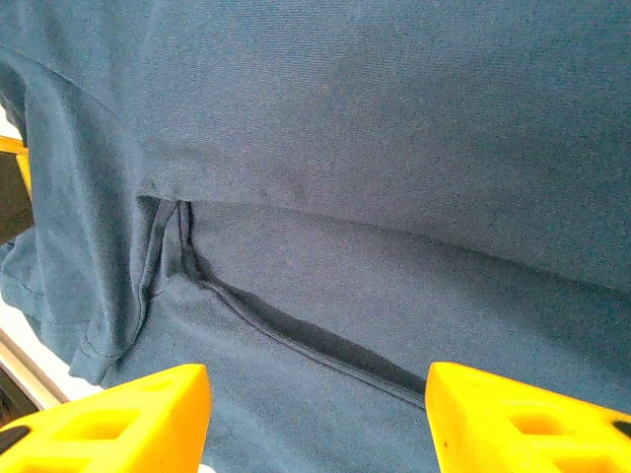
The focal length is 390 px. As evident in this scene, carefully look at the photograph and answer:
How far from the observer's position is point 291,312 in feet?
0.501

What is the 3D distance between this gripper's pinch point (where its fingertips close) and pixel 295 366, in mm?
62

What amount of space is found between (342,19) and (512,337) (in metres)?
0.107

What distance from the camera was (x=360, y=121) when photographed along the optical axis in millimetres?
122

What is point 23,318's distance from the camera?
30.7 centimetres

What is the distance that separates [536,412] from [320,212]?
0.283ft

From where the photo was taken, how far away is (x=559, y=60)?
0.309 feet

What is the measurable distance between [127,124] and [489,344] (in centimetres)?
17.1

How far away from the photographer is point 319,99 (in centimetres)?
12.5

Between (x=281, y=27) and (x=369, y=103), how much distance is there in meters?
0.040

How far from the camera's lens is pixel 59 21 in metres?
0.180

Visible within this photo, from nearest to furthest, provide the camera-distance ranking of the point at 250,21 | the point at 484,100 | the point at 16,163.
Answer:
the point at 484,100 → the point at 250,21 → the point at 16,163

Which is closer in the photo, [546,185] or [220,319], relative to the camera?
[546,185]

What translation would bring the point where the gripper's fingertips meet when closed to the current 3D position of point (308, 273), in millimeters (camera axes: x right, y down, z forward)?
(-3, -22, 53)

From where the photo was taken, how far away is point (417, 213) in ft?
0.391

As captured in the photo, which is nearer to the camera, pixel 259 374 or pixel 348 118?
pixel 348 118

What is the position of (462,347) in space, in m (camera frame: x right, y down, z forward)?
(0.047, 0.034, 0.119)

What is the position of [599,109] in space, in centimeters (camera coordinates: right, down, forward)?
(6.8, -3.0, 9.0)

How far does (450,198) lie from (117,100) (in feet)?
0.498

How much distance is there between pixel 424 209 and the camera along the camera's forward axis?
0.387 ft

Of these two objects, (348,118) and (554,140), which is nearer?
(554,140)

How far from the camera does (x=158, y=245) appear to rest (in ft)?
0.606

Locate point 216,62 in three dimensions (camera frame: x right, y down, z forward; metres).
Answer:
(-0.035, -0.065, 0.142)

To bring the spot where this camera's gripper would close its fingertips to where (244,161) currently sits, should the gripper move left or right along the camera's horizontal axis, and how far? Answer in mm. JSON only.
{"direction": "left", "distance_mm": 26}

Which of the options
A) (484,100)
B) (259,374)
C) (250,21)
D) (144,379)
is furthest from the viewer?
(259,374)

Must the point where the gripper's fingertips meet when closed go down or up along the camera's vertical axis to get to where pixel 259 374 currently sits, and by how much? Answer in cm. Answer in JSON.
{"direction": "down", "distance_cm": 2.4}

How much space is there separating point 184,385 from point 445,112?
0.098 m
